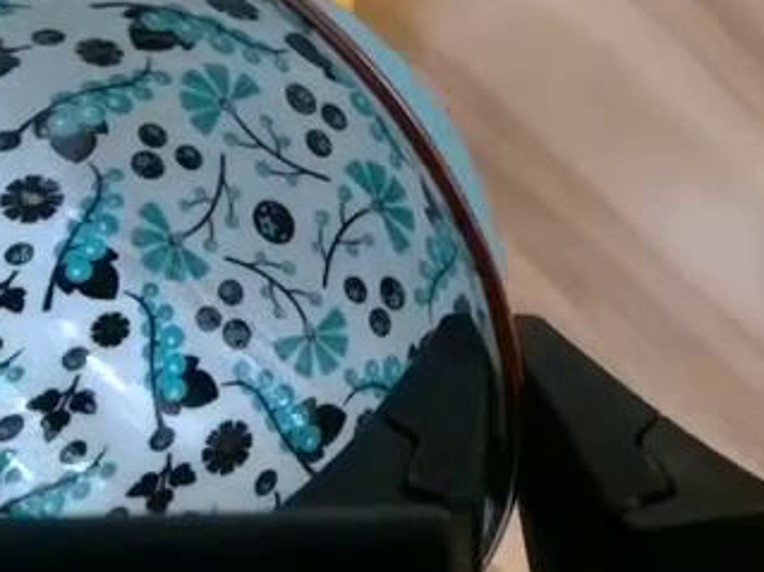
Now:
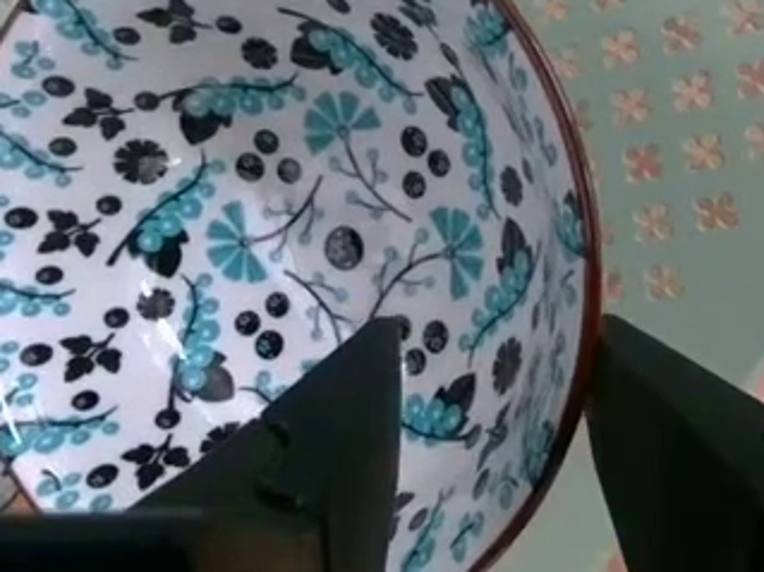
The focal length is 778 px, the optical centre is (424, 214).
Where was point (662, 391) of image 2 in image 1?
on the gripper
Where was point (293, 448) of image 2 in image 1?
on the gripper
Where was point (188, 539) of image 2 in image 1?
on the gripper
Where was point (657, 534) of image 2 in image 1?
on the gripper
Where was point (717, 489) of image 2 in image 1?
on the gripper
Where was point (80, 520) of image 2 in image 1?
on the gripper
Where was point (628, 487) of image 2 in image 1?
on the gripper
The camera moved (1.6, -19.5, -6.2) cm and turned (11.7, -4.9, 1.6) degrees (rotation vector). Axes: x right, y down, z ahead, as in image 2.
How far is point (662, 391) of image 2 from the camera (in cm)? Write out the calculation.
Match in image 1: it moves with the camera, so can't triangulate
Depth by eye ~ 7.8 cm
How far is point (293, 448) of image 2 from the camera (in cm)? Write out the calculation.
Match in image 1: it moves with the camera, so can't triangulate
Depth by eye ~ 6.6 cm
